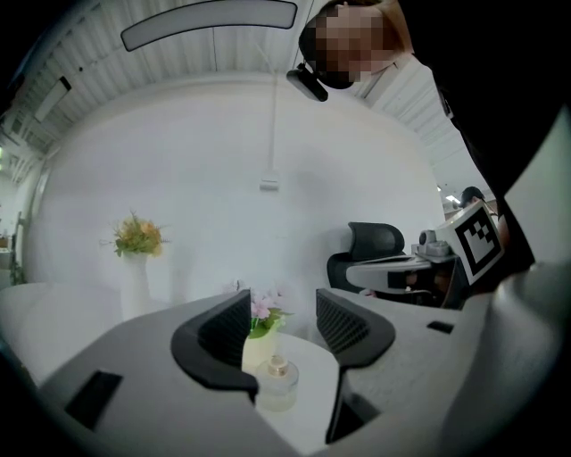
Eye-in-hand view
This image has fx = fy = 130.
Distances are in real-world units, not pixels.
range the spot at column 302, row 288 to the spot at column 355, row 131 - 116.2 cm
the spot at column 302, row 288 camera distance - 58.3 cm
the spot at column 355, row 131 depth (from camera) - 85.0 cm
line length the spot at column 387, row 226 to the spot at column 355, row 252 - 26.6 cm
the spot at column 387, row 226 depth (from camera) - 60.5 cm
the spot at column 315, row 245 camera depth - 62.8 cm
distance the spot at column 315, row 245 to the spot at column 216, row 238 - 44.8 cm
